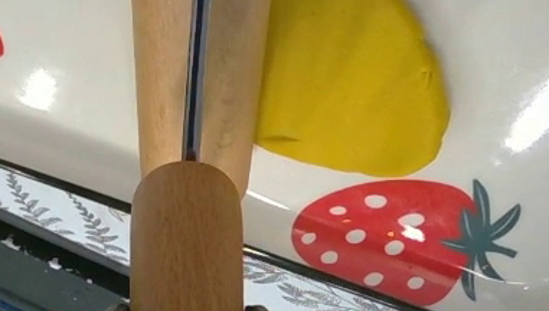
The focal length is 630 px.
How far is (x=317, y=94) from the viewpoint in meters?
0.223

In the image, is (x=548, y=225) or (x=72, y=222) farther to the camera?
(x=72, y=222)

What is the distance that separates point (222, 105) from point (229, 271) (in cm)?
6.3

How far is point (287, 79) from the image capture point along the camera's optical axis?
223mm

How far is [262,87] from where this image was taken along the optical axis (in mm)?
227

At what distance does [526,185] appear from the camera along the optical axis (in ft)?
0.776

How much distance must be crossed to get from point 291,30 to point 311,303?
14.6 centimetres

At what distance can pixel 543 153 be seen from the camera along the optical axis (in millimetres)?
227

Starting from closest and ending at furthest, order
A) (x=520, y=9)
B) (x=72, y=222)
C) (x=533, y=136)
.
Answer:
(x=520, y=9) → (x=533, y=136) → (x=72, y=222)

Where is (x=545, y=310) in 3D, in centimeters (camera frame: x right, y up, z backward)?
(11.0, -6.4, -26.5)

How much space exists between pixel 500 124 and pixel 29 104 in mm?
179

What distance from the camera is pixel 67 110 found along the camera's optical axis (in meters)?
0.251

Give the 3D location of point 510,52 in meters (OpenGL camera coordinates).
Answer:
(0.071, 0.031, -0.208)

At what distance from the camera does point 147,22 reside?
6.86 inches

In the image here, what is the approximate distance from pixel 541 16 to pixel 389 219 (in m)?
0.093

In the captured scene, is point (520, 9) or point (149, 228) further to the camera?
point (520, 9)

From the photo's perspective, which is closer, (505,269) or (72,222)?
(505,269)

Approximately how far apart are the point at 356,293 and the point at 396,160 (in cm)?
6.9

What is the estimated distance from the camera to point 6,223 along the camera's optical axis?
312 millimetres

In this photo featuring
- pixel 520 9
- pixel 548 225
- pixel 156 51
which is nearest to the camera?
pixel 156 51

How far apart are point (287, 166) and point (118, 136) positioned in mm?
70

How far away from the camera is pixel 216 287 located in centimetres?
13.3

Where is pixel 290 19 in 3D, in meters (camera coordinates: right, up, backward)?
(0.004, 0.043, -0.209)
